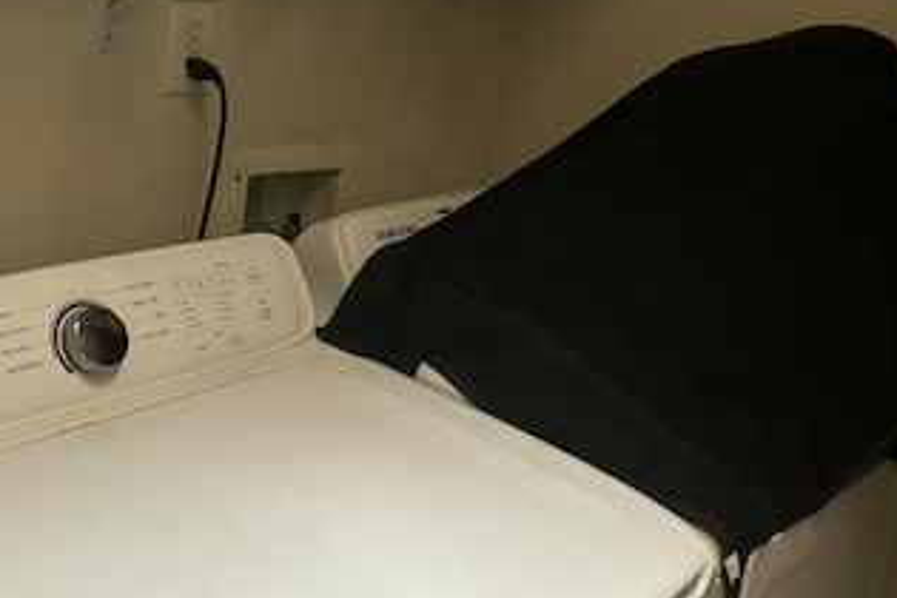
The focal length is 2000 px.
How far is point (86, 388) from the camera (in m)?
1.901
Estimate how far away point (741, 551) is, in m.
1.937
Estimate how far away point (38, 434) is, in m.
1.838
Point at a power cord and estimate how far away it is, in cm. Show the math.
Position in the image: (220, 126)
Endpoints: (203, 237), (209, 61)
Size in the image = √((209 − 203)² + (237 − 61)²) = 176 px
True size ≈ 20.3 cm
Depth = focal length × true size / size in the image = 2000 × 20.3 / 176 = 230.7 cm
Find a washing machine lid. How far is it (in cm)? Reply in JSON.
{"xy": [291, 582], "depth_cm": 165.2}
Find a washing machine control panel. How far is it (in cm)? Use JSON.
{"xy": [15, 351], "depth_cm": 185.0}
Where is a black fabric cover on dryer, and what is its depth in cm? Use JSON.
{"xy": [704, 280], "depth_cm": 209.6}
